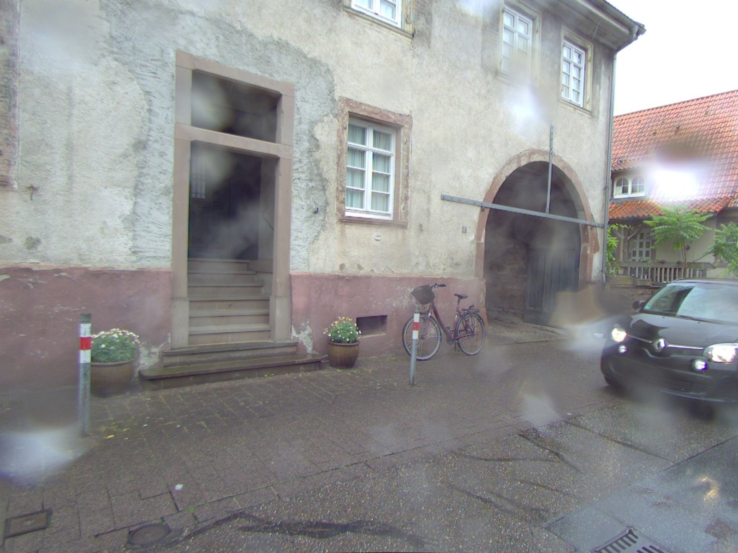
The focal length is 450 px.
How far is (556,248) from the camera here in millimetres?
11175

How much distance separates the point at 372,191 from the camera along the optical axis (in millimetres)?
7353

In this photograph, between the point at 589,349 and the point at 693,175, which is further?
the point at 693,175

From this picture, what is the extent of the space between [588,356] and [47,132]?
813 centimetres

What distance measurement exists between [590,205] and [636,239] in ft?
36.8

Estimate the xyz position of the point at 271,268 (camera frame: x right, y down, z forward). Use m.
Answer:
(-1.32, -0.10, 6.27)

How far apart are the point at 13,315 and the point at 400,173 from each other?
206 inches

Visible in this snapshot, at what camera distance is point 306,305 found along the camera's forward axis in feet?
21.0

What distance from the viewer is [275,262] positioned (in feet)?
20.4

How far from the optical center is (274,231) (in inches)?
243

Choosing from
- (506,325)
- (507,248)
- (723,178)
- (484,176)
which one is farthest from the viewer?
(723,178)

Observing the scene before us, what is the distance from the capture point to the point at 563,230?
1103 centimetres

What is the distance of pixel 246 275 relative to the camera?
7.36 meters

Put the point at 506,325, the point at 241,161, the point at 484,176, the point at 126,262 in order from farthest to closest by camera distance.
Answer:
1. the point at 506,325
2. the point at 484,176
3. the point at 241,161
4. the point at 126,262

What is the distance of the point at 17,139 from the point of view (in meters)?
4.63

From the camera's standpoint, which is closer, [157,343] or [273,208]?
[157,343]

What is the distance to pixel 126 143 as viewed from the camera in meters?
5.13

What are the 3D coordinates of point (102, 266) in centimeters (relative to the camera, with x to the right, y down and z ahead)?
(-285, -10, 503)

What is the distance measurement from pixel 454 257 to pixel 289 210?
324 cm

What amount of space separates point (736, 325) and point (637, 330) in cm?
101

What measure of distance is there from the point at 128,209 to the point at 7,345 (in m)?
1.70

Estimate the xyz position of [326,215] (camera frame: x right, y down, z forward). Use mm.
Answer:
(-609, -840, 6561)
